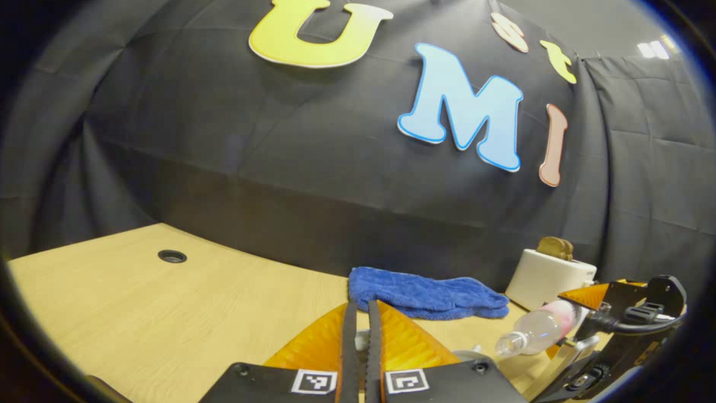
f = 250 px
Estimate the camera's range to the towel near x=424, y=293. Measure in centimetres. About 43.4cm.
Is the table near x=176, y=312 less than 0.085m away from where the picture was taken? No
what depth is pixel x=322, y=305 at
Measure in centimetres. Roughly 36.7cm from the viewpoint.
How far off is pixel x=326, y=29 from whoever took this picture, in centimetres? It's 47.7cm away.
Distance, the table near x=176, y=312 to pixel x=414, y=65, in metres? Just about 0.736m.
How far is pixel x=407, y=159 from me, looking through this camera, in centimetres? Somewhere near 53.0cm.
